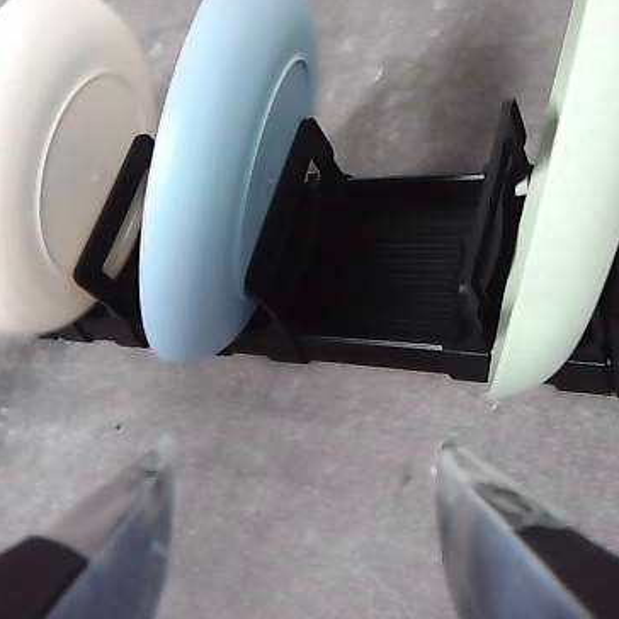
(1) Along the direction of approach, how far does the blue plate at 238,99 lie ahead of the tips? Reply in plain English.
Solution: The remaining forward travel before the fingers are even with the blue plate at 238,99 is 0.19 m.
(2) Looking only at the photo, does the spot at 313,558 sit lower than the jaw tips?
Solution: Yes.
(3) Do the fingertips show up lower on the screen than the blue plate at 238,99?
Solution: Yes.
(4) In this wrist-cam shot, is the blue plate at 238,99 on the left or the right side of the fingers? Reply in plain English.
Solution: To line up with the blue plate at 238,99, the gripper must shift left.
